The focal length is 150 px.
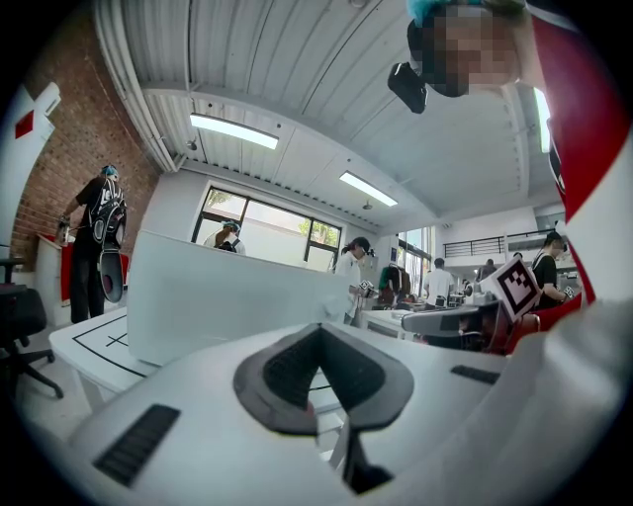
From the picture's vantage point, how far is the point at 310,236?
3.64 metres

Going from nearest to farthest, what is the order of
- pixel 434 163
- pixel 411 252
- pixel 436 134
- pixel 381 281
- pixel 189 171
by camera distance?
pixel 436 134, pixel 434 163, pixel 189 171, pixel 381 281, pixel 411 252

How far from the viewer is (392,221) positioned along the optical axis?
3918 millimetres

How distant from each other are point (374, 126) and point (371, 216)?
2.63m

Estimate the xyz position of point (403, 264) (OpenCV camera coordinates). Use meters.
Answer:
(3.256, 0.449, 5.235)

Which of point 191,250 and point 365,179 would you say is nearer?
point 191,250

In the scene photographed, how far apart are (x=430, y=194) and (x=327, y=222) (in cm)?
247.9

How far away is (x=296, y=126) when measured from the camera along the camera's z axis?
4.590 ft

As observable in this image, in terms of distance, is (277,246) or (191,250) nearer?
(191,250)

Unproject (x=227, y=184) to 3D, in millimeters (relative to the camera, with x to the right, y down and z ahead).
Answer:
(-1847, -1412, 2649)

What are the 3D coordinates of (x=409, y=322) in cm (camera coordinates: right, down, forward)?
(12.5, 9.5, 17.2)

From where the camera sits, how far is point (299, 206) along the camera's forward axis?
133.06 inches

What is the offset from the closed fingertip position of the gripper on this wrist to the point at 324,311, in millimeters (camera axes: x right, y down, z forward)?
(8, 76, 202)

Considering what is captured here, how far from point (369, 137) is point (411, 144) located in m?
0.58

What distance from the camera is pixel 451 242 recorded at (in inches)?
209.40

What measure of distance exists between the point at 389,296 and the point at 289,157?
427.6 cm

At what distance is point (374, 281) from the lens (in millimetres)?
3721

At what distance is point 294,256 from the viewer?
136.78 inches

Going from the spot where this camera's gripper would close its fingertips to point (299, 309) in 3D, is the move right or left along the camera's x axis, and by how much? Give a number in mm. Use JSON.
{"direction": "left", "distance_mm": 47}

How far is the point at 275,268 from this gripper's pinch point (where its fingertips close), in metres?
0.19

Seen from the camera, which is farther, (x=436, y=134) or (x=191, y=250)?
(x=436, y=134)

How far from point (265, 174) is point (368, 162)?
199.1 cm

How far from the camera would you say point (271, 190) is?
2.98m

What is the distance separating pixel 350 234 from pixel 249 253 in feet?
8.57

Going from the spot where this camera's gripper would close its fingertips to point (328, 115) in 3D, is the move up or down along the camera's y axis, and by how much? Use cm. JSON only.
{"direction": "up", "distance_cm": 167.0}

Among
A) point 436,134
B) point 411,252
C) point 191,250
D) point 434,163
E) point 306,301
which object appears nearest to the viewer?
point 191,250

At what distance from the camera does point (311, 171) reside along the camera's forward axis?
2.49 meters
